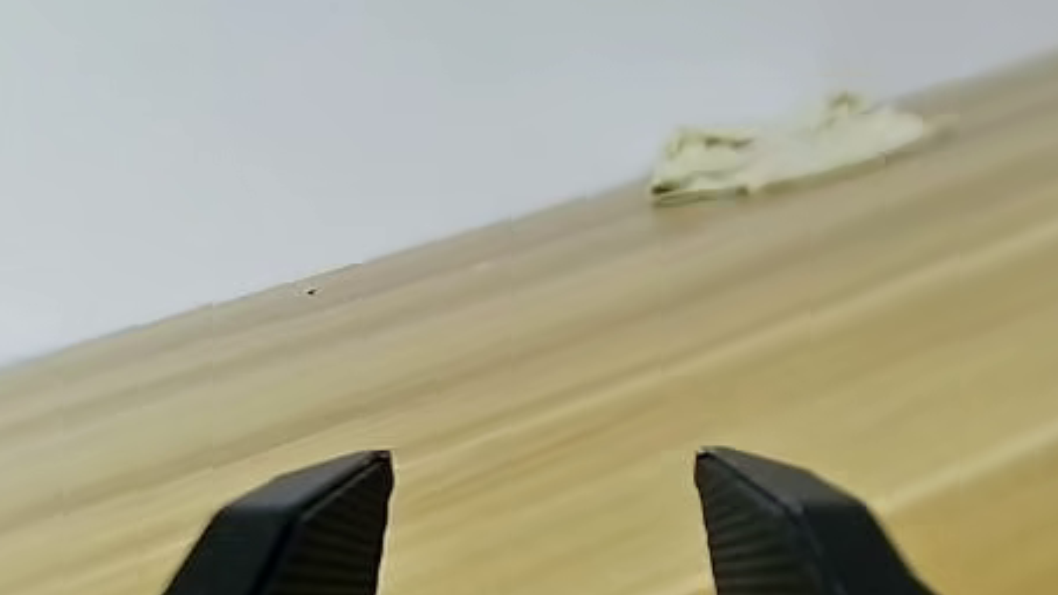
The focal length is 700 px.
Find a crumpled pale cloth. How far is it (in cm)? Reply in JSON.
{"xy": [783, 148], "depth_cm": 59.1}
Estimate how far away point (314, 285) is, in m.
0.603
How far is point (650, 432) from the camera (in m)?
0.267
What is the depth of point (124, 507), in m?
0.316
